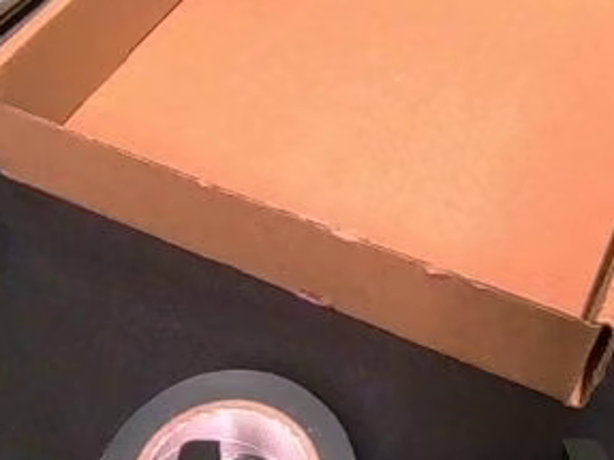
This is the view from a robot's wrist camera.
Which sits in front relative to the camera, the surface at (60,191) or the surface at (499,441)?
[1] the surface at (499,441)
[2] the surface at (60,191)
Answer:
[1] the surface at (499,441)
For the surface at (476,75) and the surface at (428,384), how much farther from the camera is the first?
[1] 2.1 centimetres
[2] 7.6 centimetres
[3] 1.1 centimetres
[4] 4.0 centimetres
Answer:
[2] 7.6 centimetres
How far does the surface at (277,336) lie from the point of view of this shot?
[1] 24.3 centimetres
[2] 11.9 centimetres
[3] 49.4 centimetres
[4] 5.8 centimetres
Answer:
[1] 24.3 centimetres
